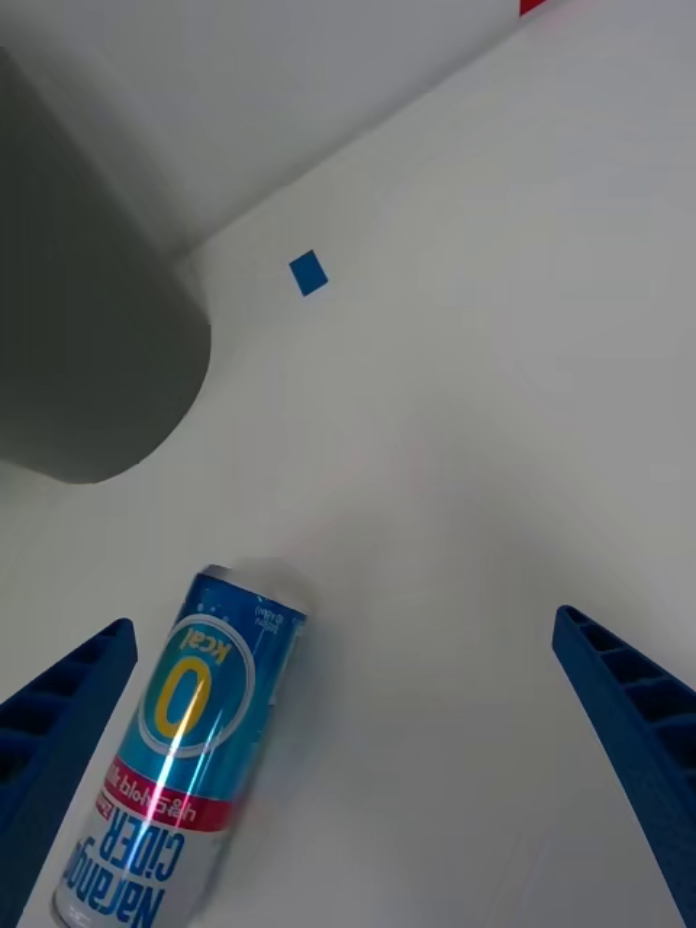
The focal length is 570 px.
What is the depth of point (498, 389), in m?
0.279
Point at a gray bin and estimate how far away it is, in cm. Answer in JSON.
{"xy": [74, 321], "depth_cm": 27.9}
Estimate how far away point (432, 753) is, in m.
0.220
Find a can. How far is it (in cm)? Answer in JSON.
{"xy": [180, 754], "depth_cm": 20.9}
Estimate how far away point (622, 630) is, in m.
0.212
